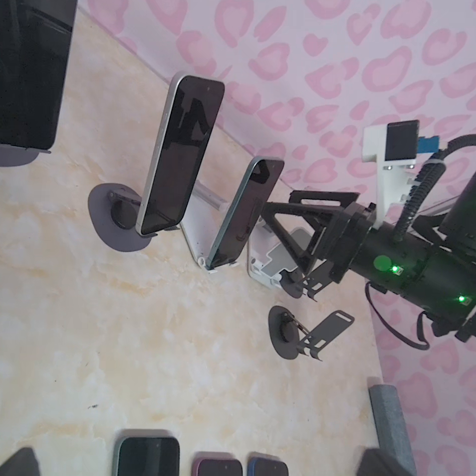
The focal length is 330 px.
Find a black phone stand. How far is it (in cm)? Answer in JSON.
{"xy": [111, 200], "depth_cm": 39.2}
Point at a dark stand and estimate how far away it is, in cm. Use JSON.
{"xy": [284, 331], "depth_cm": 54.2}
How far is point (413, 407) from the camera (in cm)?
74.1
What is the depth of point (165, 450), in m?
0.33
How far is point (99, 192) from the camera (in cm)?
38.8
